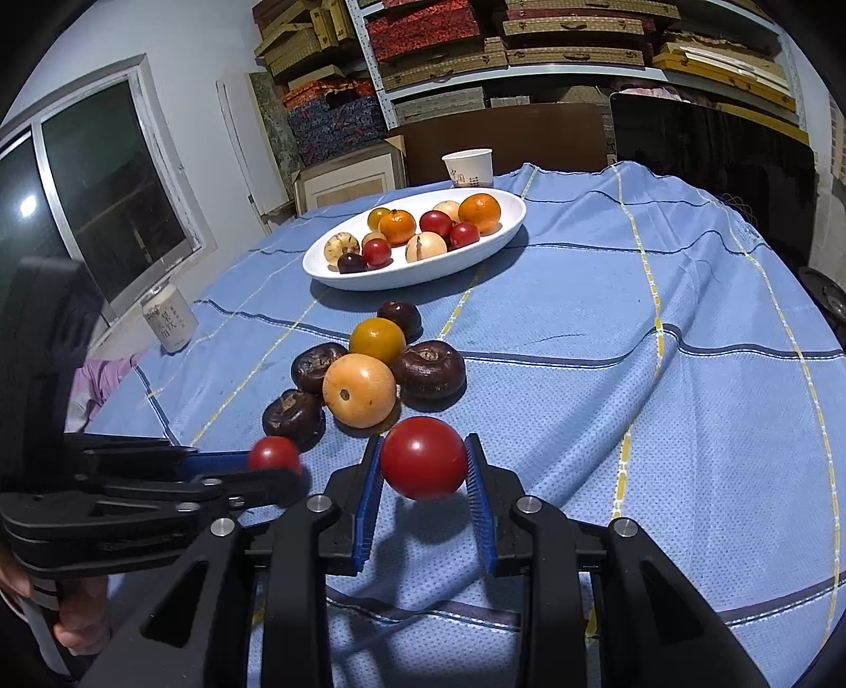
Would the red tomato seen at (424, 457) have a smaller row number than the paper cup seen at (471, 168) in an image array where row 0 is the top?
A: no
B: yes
A: no
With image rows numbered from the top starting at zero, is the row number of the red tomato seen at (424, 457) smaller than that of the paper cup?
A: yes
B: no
B: no
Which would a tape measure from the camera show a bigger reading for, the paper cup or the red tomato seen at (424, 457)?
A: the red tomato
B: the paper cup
B: the paper cup
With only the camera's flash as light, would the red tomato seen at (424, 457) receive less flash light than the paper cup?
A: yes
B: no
B: no
